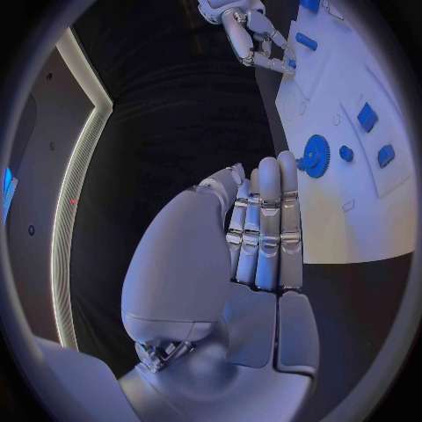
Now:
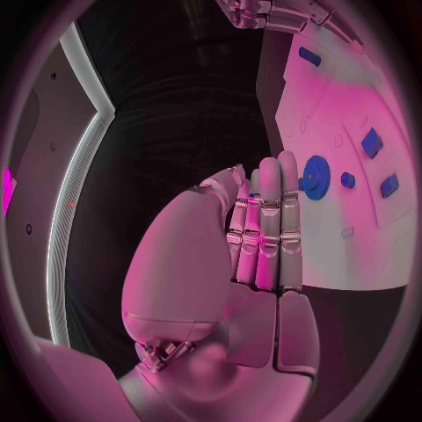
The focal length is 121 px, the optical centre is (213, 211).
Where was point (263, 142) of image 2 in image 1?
[264, 126]
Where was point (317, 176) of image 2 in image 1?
[318, 154]
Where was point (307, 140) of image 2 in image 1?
[306, 121]
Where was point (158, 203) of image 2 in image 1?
[161, 193]
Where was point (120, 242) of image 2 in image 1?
[123, 234]
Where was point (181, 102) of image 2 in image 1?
[180, 91]
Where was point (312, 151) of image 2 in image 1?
[312, 131]
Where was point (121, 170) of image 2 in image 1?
[122, 163]
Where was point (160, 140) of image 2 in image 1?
[160, 130]
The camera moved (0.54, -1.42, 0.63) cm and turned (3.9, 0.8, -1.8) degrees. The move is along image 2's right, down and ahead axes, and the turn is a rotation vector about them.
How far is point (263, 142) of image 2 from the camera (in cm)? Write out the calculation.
Match in image 1: (264, 126)
Lens distortion: too large to triangulate
Estimated depth ≈ 68.1 cm
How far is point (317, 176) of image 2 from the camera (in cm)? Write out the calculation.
Match in image 1: (318, 154)
Lens distortion: too large to triangulate
Estimated depth ≈ 14.0 cm
